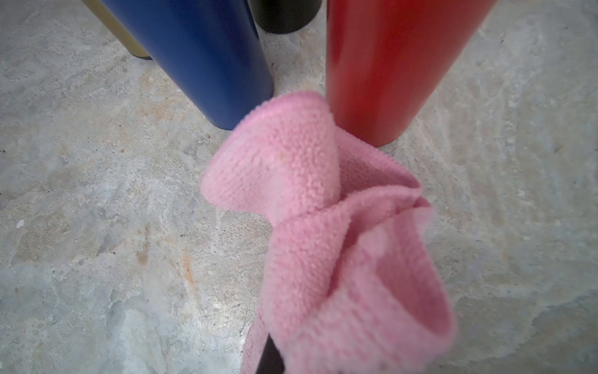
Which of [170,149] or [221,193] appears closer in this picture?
[221,193]

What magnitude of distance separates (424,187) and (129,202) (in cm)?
24.1

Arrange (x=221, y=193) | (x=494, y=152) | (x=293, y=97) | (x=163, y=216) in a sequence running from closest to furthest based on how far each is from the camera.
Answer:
(x=293, y=97)
(x=221, y=193)
(x=494, y=152)
(x=163, y=216)

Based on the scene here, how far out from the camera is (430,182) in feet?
0.486

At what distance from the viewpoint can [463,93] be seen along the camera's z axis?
0.157 m

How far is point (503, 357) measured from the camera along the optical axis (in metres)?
0.123

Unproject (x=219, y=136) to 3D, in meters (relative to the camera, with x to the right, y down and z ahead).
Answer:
(-0.062, -0.051, 0.184)

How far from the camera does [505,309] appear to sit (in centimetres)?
12.7

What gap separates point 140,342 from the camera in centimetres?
16.1

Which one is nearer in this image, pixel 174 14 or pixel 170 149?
pixel 174 14

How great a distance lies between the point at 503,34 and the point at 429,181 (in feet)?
0.412

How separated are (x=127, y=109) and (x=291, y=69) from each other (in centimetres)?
16.4

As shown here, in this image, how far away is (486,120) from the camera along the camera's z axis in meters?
0.151

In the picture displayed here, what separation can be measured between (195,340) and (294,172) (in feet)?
0.506

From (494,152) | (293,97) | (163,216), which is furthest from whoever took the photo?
(163,216)

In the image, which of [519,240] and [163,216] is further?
[163,216]

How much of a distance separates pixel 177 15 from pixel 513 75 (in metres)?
0.223

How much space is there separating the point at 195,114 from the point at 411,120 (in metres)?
0.180

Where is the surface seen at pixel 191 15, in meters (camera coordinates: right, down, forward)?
(-0.045, -0.079, 0.097)

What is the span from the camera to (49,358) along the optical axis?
6.75 inches

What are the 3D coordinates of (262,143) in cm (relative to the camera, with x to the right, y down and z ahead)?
(-0.9, -1.6, 6.7)

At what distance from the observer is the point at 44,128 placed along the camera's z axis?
221 millimetres

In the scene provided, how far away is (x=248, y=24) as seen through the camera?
126mm
